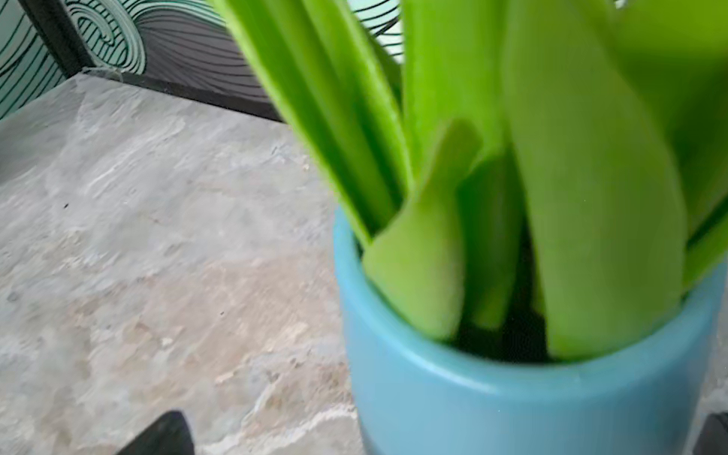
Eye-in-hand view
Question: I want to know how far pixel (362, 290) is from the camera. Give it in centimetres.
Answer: 8.4 centimetres

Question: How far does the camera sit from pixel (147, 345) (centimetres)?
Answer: 37.3 centimetres

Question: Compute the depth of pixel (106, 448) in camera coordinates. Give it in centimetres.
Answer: 33.1 centimetres

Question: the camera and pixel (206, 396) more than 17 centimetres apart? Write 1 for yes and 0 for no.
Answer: 1

